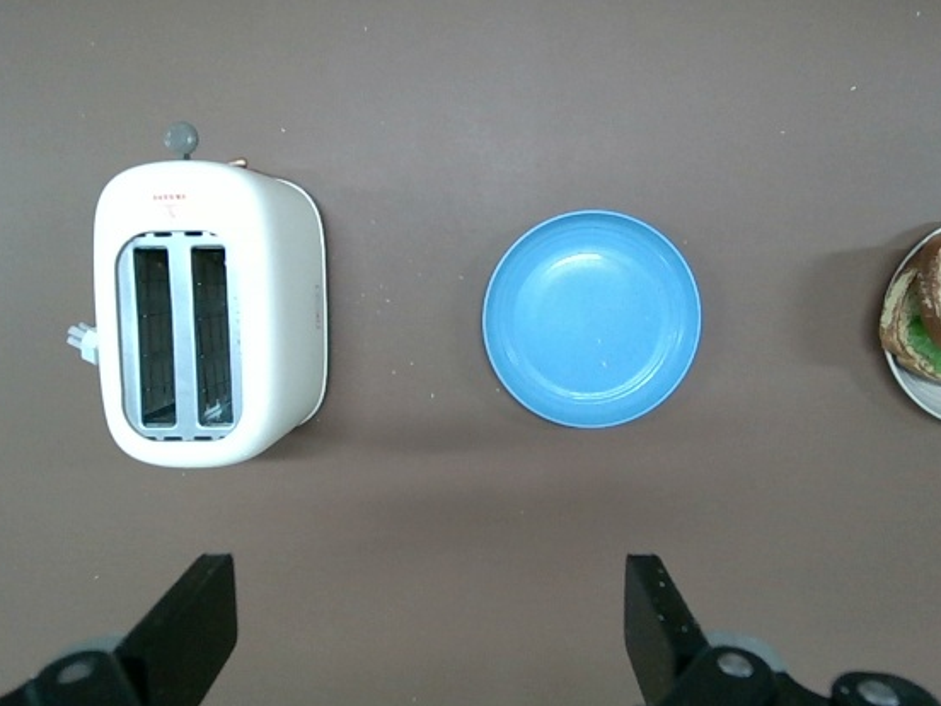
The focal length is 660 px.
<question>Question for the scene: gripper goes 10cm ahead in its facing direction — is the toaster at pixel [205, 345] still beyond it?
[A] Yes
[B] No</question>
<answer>A</answer>
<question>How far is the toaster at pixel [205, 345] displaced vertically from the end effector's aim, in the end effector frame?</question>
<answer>1.3cm up.</answer>
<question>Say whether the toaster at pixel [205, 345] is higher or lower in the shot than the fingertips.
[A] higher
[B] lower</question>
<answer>A</answer>
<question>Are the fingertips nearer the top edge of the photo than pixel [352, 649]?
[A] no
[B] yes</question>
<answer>B</answer>
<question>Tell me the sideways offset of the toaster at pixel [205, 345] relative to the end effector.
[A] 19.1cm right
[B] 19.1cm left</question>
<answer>B</answer>
